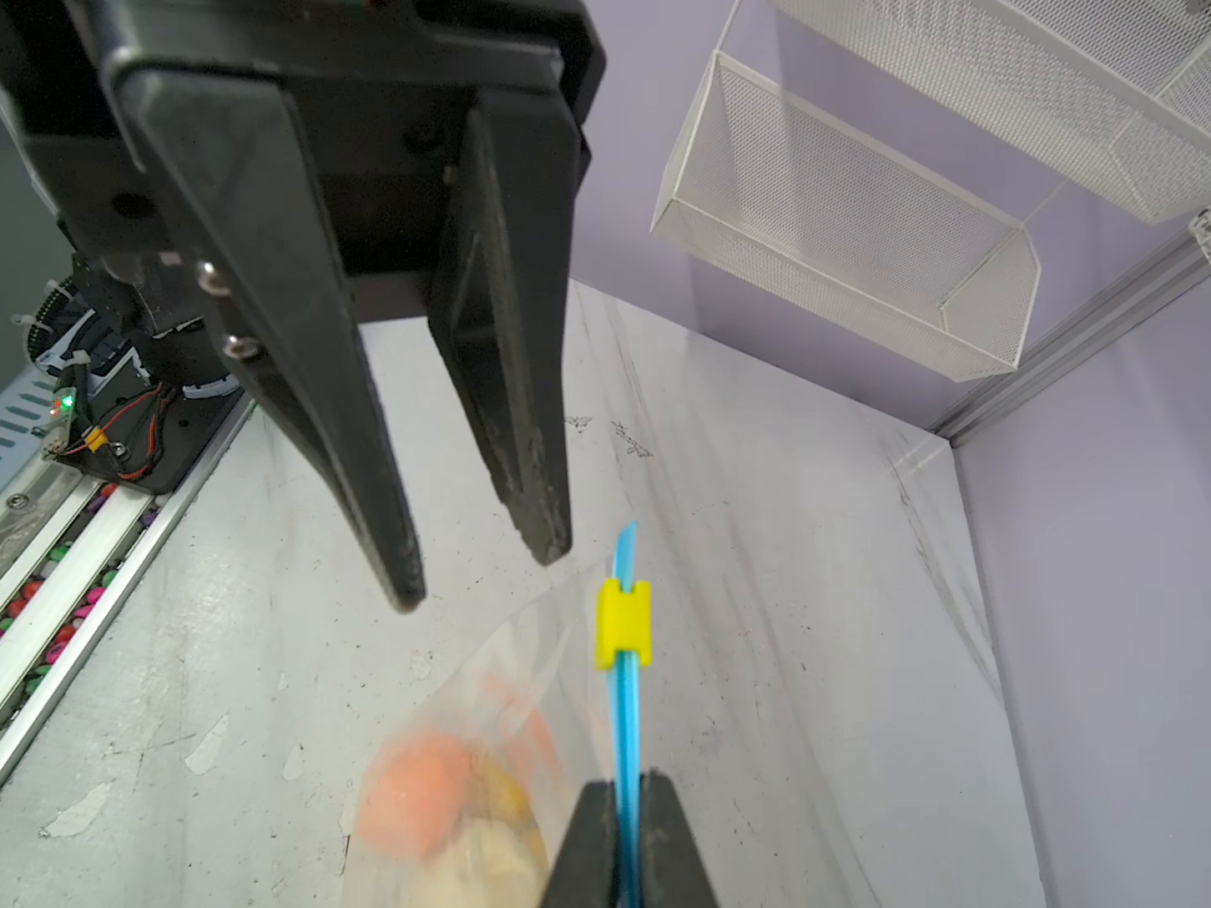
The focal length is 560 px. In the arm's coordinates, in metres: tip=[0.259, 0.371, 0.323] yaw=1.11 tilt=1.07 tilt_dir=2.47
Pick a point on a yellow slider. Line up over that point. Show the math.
Yellow slider: pixel (621, 624)
Spot straight below the gripper: (426, 850)
Gap right in the image: about -0.004 m
Gap up in the image: about 0.024 m
Image right, in the arm's axes = (cos(yaw), sin(yaw)) = (cos(1.11), sin(1.11)) = (0.445, 0.896)
Image up, in the arm's axes = (-sin(yaw), cos(yaw)) = (-0.896, 0.445)
Move = gap right * image right + gap up * image up = -0.004 * (0.445, 0.896) + 0.024 * (-0.896, 0.445) = (-0.023, 0.007) m
Target = tip + move = (0.259, 0.371) + (-0.023, 0.007) = (0.236, 0.378) m
Length of the move = sqrt((-0.023)^2 + 0.007^2) = 0.024 m
Lined up before moving (within 0.02 m)? 0.024 >= 0.02, so no
